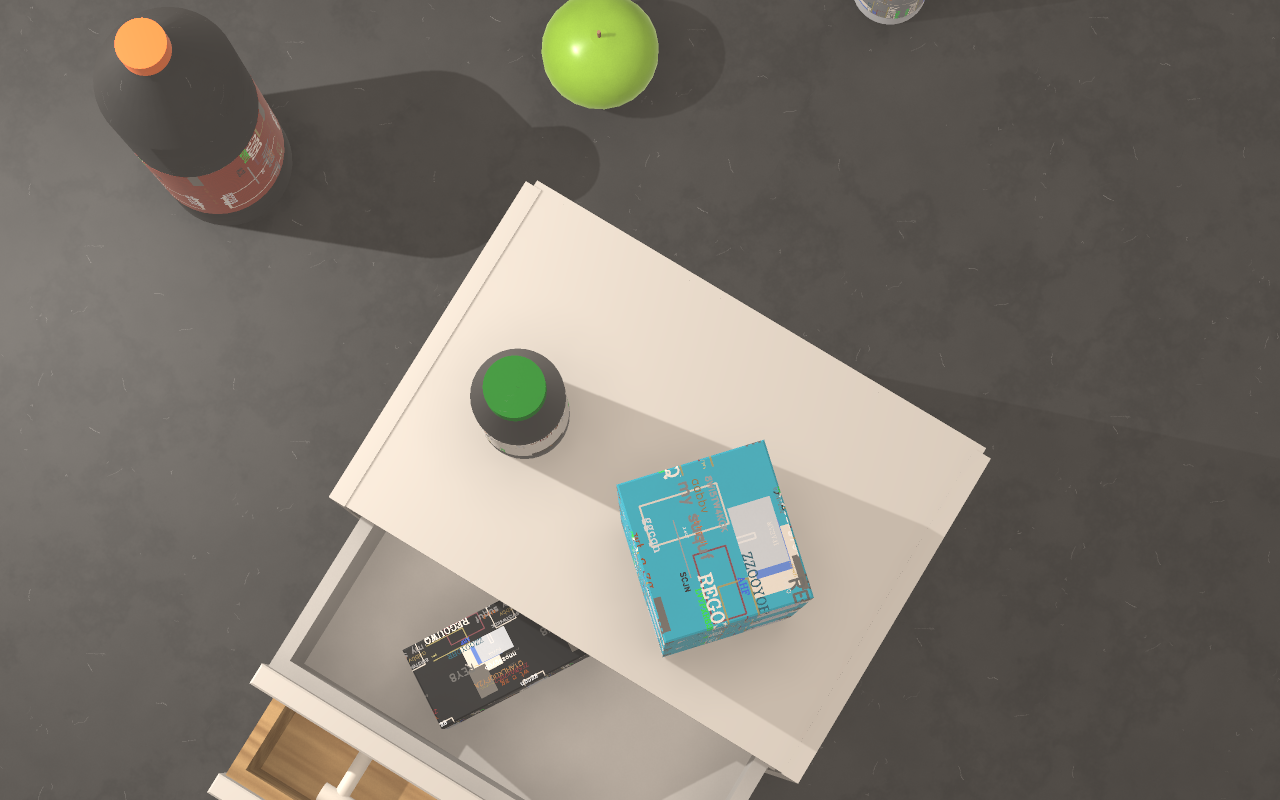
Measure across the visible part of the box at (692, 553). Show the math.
True span ≈ 7.0 cm
Opposite edges: (636, 571), (790, 524)
Span in the image = √((790 - 636)² + (571 - 524)²) = 161 px
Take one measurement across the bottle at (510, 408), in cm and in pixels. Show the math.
True span ≈ 4.5 cm
Opposite edges: (479, 424), (562, 383)
Span in the image = √((562 - 479)² + (424 - 383)²) = 93 px
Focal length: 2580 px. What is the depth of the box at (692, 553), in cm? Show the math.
Depth = focal length · true span / span in the image = 2580 · 7.0 / 161 = 112.2 cm
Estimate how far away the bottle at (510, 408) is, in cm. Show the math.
Depth = focal length · true span / span in the image = 2580 · 4.5 / 93 = 124.8 cm
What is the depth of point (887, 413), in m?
1.330
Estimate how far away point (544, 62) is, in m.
1.745
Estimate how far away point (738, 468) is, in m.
1.124
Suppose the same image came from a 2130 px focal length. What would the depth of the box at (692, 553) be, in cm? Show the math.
Depth = focal length · true span / span in the image = 2130 · 7.0 / 161 = 92.6 cm
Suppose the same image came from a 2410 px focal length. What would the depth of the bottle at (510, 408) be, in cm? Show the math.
Depth = focal length · true span / span in the image = 2410 · 4.5 / 93 = 116.6 cm
